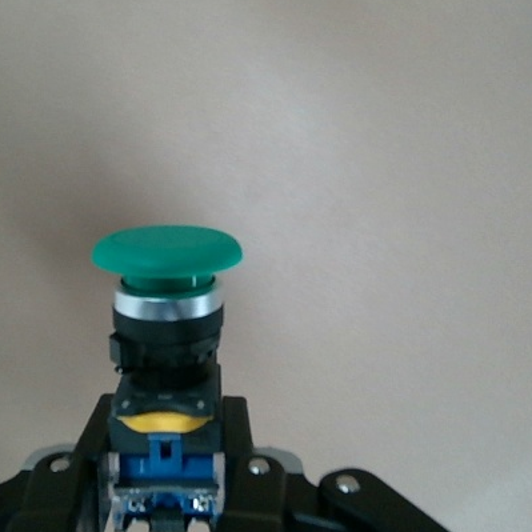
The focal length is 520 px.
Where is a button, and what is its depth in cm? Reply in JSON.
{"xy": [168, 258], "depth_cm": 12.1}
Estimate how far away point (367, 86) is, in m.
0.339
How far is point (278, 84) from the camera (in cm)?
33.7
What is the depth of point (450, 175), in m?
0.348
